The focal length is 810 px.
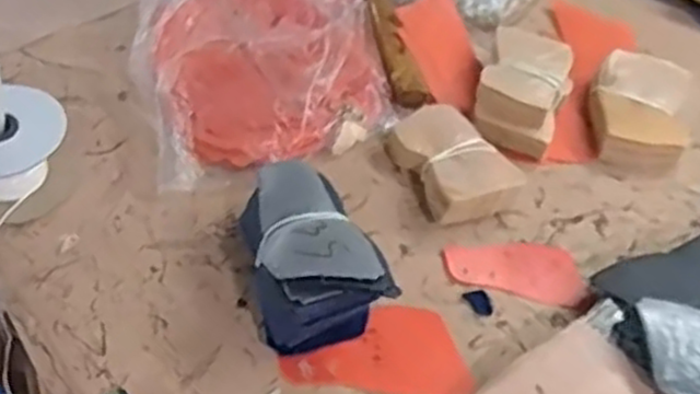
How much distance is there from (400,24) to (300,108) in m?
0.151

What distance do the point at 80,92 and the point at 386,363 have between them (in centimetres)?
33.2

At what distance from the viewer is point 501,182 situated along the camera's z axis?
0.582 meters

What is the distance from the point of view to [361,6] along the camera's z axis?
2.361 ft

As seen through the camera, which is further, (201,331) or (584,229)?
(584,229)

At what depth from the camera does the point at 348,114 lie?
621 millimetres

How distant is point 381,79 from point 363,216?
13.7cm

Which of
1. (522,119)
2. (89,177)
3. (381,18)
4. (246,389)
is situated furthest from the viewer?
(381,18)

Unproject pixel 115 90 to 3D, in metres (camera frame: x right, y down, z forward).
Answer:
(-0.194, -0.088, 0.640)

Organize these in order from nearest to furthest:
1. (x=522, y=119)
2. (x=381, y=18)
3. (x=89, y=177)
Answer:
(x=89, y=177) → (x=522, y=119) → (x=381, y=18)

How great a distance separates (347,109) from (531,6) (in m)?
0.250

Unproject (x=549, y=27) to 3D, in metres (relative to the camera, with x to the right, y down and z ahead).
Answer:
(0.179, -0.156, 0.773)

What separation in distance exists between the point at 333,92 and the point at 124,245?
0.207 m

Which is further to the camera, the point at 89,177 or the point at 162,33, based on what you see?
the point at 162,33

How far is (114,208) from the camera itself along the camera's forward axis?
54.9 cm

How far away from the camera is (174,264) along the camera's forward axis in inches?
20.67

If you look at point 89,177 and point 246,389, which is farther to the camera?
point 89,177

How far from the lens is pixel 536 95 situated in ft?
2.097

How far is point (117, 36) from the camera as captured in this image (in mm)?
694

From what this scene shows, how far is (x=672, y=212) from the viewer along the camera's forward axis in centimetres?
61.9

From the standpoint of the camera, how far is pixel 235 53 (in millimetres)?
638

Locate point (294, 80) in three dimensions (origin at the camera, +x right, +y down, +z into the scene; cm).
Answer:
(-4.6, -9.3, 63.7)

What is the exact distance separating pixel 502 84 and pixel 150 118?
0.271 m
